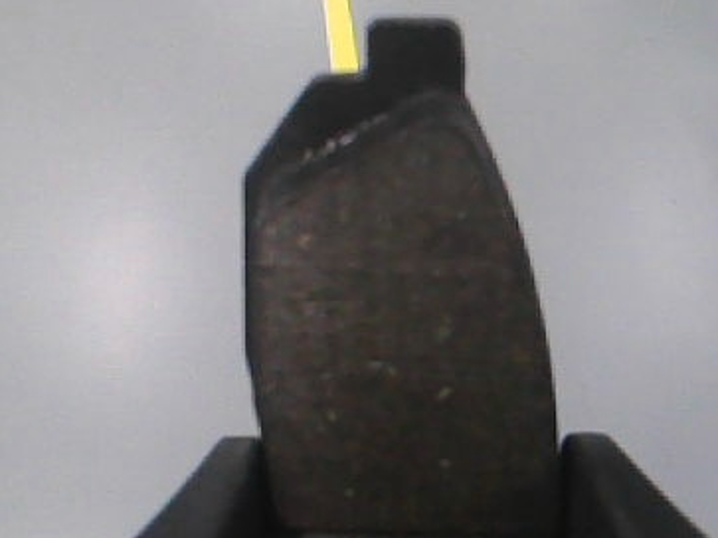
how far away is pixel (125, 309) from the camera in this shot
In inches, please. 57.9 inches
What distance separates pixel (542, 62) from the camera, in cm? 200.1 centimeters
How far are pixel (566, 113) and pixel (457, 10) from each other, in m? 0.418 meters
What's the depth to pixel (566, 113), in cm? 186.8 centimeters
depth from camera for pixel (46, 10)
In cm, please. 207.3 centimeters
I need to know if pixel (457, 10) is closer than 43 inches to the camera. No
